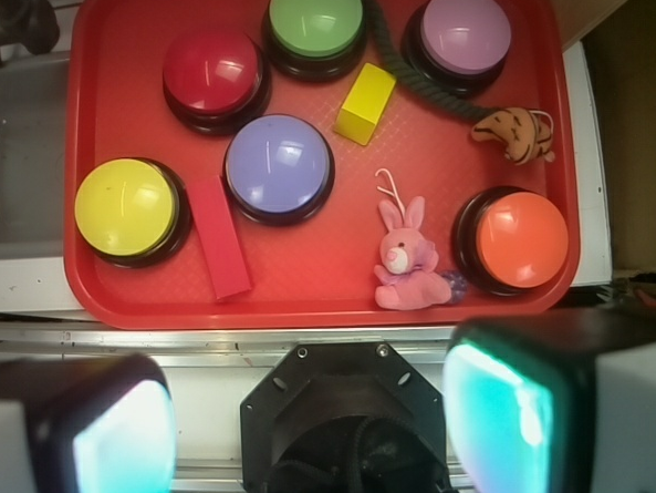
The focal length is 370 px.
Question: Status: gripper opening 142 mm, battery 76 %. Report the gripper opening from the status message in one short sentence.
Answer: The gripper opening is 142 mm.

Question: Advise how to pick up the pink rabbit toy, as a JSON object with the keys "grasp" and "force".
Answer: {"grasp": "close around the body, keeping clear of the loop of string", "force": "gentle"}

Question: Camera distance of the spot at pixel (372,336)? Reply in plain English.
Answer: Relative to the camera, the spot at pixel (372,336) sits at a depth of 28.5 centimeters.

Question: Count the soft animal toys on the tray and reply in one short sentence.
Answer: There are two soft animal toys on the tray.

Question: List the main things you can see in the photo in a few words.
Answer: Tray, domed buttons, blocks, soft toys, dark rope

